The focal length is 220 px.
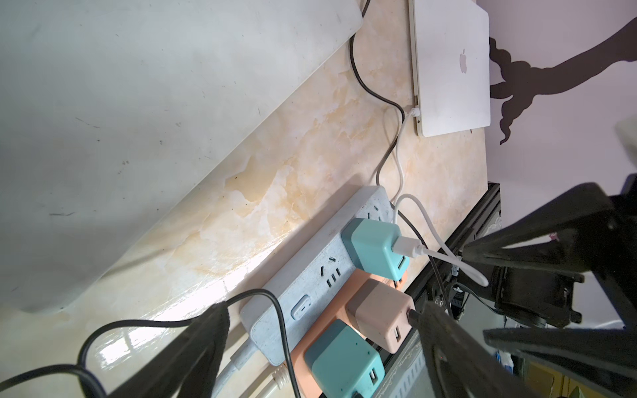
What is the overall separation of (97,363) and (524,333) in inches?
9.31

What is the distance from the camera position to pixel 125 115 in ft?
0.376

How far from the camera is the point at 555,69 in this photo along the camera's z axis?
0.476 meters

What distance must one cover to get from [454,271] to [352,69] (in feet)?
1.176

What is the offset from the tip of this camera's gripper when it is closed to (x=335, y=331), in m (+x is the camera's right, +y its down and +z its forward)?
(0.013, 0.056, 0.088)

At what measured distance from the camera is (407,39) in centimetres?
29.9

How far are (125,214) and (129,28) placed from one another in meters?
0.090

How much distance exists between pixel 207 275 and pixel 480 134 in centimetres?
58.5

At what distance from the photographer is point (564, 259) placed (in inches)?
6.15

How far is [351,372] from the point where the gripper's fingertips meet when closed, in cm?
9.1

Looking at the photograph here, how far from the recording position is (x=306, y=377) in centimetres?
17.6

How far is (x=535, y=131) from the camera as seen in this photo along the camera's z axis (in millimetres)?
528

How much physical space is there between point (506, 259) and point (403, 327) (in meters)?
0.091

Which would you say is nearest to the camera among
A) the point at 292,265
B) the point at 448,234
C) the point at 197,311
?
the point at 197,311

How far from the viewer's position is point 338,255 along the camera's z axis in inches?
7.74

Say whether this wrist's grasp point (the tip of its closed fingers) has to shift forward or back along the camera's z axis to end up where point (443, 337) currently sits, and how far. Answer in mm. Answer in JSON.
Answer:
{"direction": "back", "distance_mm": 18}

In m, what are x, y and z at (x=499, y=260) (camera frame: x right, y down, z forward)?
(0.132, 0.046, 0.163)

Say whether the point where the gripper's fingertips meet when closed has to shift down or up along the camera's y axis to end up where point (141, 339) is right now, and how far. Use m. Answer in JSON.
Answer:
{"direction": "down", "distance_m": 0.032}

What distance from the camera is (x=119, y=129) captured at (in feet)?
0.372

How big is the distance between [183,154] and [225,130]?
0.096 feet

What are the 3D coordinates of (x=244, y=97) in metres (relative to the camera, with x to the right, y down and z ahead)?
(-0.051, -0.061, 0.152)

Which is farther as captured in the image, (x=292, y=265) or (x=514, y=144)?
(x=514, y=144)

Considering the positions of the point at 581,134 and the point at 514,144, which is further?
the point at 514,144

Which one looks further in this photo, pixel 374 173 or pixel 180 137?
pixel 374 173

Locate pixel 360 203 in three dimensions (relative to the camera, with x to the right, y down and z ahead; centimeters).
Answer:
(4.1, 0.9, 22.1)

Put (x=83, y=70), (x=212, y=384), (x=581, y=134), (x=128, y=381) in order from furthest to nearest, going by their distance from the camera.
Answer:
(x=581, y=134) → (x=83, y=70) → (x=212, y=384) → (x=128, y=381)

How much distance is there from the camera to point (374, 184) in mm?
267
